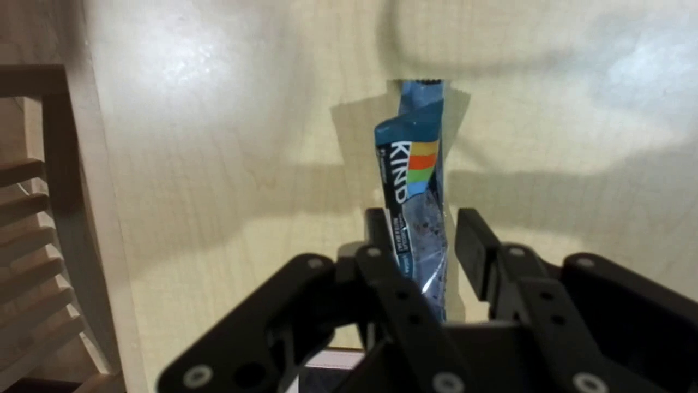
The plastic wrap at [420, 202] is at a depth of 7.9 in.
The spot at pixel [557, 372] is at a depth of 2.9 in.
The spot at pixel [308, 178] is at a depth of 9.7 in.
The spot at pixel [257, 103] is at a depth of 9.3 in.
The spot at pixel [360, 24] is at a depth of 8.6 in.
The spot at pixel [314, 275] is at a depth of 4.4 in.
